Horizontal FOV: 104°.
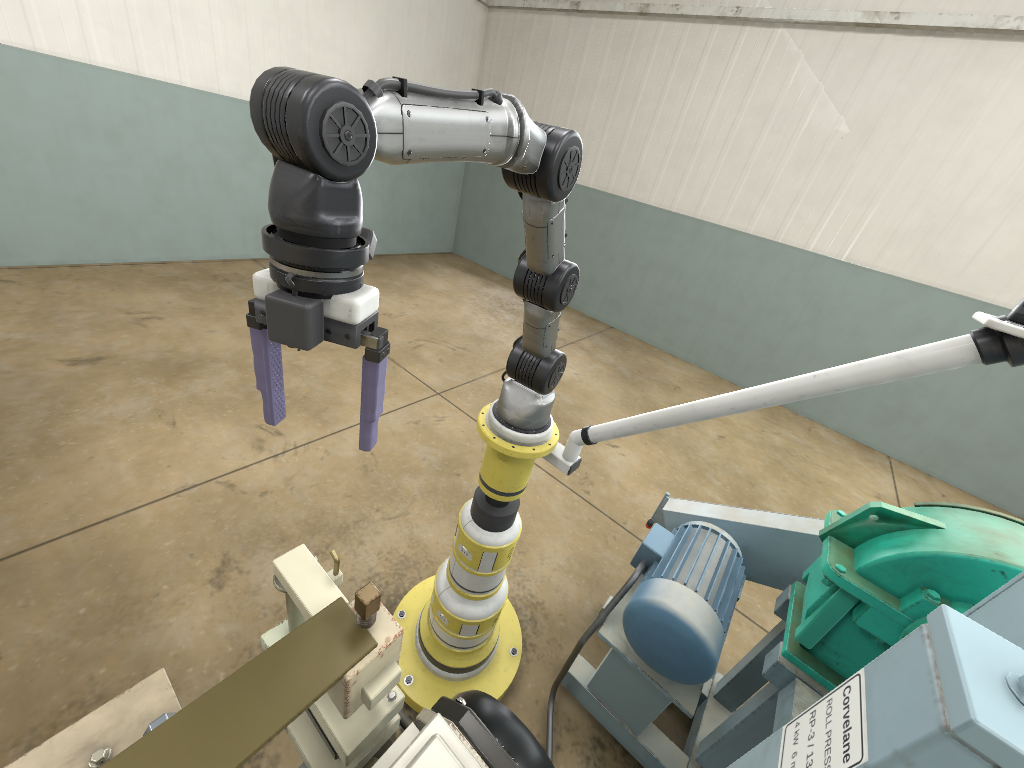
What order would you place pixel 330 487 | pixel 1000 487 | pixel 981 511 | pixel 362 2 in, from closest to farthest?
pixel 981 511
pixel 330 487
pixel 1000 487
pixel 362 2

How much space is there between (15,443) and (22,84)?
2.287m

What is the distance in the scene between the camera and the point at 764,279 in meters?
3.317

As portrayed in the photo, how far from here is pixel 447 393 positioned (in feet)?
8.075

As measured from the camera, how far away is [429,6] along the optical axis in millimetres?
3734

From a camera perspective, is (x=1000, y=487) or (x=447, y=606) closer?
(x=447, y=606)

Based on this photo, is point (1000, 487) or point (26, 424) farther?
point (1000, 487)

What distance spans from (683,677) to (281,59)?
445.9cm

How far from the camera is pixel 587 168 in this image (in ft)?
13.095

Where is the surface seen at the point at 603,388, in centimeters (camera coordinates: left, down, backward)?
(-69.2, 3.4, -299.9)

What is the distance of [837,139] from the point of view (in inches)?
111.52

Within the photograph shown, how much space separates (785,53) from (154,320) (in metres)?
4.643

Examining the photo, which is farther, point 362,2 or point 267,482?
point 362,2

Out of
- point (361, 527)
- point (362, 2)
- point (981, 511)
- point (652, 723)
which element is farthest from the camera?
point (362, 2)

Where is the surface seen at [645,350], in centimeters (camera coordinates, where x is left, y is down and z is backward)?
(-131.1, -32.9, -389.7)

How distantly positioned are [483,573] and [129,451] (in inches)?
63.03

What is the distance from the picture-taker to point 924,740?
18.3cm

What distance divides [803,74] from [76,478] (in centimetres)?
470.1

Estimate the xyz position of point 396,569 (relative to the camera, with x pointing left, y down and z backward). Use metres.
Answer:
(0.415, 0.666, -1.424)

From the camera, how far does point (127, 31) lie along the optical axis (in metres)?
2.474

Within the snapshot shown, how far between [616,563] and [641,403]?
1.500m

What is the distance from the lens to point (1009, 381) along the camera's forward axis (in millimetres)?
2632

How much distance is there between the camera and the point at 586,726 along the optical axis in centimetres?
115.2
